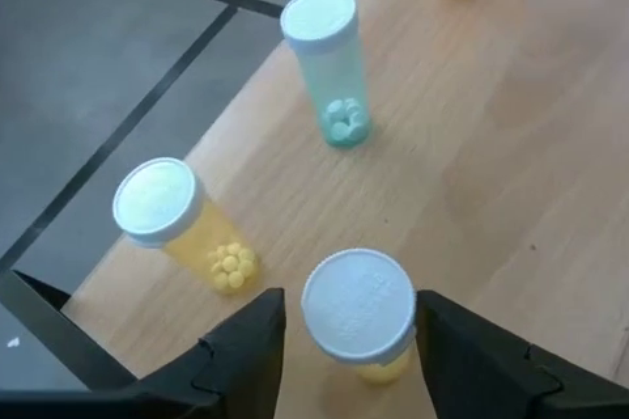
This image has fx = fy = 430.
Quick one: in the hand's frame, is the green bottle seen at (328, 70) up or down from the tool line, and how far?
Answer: It's 60mm up.
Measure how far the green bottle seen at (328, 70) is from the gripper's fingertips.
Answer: 92mm away.
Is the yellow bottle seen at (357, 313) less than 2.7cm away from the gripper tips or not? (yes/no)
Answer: Yes
